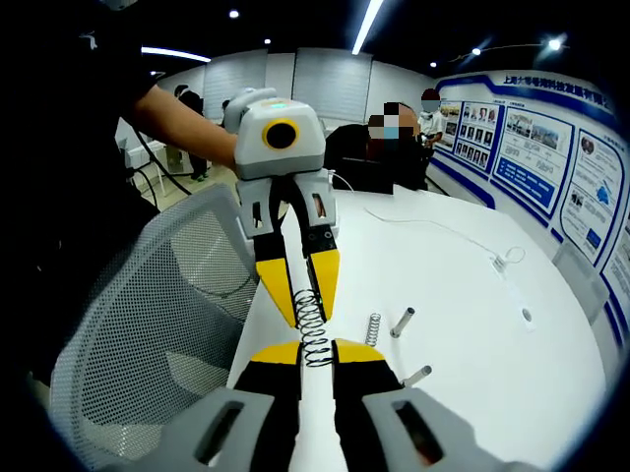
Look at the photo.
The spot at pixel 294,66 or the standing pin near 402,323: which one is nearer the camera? That would be the standing pin near 402,323.
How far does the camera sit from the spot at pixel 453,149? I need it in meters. Its depth is about 2.92 meters.
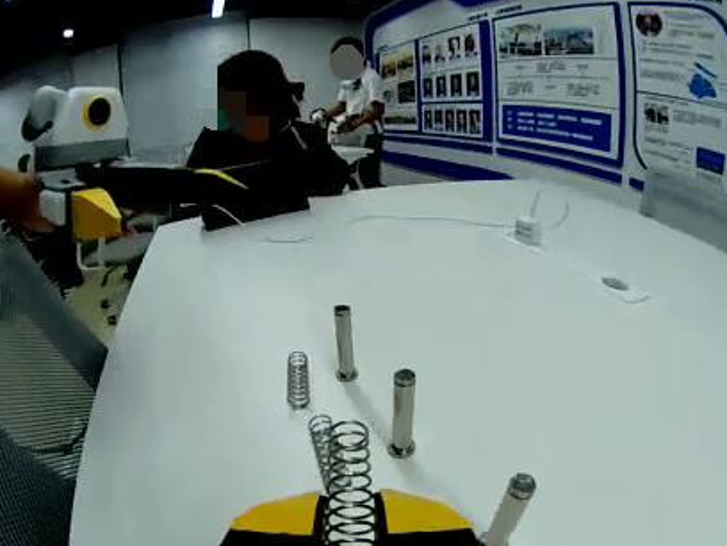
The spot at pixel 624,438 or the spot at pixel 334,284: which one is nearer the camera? That would be the spot at pixel 624,438.
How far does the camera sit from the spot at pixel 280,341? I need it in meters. Its depth is about 0.33 meters.
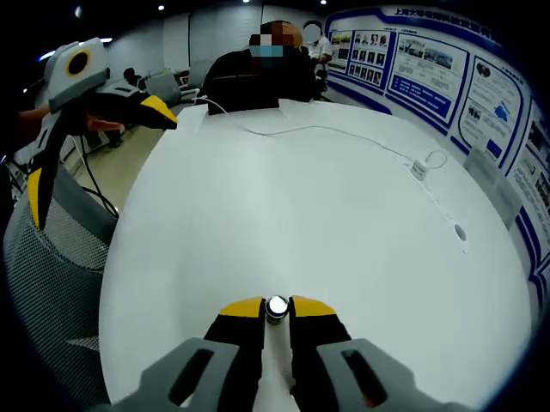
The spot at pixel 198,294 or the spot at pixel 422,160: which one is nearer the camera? That would be the spot at pixel 198,294.
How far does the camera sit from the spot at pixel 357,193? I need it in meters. Its depth is about 0.26 meters.
